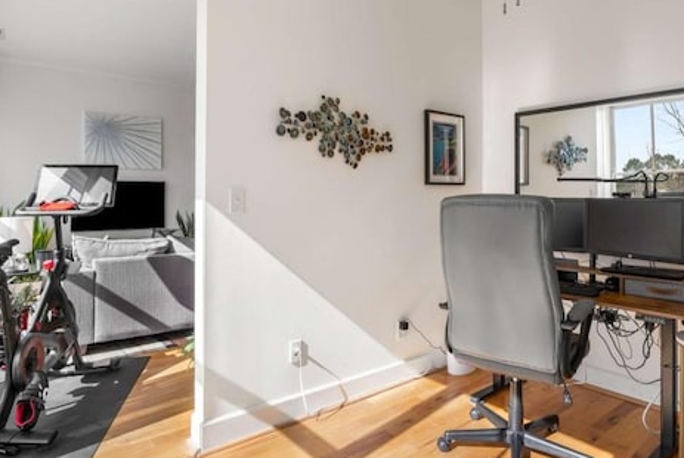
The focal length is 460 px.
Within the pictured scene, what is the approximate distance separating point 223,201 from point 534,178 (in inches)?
80.9

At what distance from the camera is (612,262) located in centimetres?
263

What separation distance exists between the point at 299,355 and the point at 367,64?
1707 millimetres

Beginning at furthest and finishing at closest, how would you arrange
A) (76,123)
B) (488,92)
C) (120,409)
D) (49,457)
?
1. (76,123)
2. (488,92)
3. (120,409)
4. (49,457)

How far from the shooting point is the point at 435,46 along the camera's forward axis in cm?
302

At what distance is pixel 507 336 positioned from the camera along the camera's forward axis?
1846mm

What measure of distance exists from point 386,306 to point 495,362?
1.03 meters

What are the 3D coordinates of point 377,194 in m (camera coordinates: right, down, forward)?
(0.22, -0.22, 2.80)

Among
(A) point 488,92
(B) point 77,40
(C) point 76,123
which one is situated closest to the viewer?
(A) point 488,92

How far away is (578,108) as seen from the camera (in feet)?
9.09

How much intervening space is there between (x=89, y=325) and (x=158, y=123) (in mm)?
3499

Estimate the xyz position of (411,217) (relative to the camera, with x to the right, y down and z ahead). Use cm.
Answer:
(46, -8, 300)

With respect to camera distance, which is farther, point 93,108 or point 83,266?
point 93,108

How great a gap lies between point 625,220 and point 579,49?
3.77ft

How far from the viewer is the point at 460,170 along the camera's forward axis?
3239 mm

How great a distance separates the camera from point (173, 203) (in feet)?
20.8

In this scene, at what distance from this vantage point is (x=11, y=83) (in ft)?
17.0

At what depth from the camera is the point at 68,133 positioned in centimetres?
554

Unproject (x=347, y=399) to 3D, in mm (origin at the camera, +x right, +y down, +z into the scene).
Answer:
(35, 959, 2651)

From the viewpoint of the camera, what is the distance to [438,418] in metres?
2.46

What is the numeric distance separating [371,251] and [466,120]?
4.11 feet

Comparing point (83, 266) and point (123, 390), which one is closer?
point (123, 390)
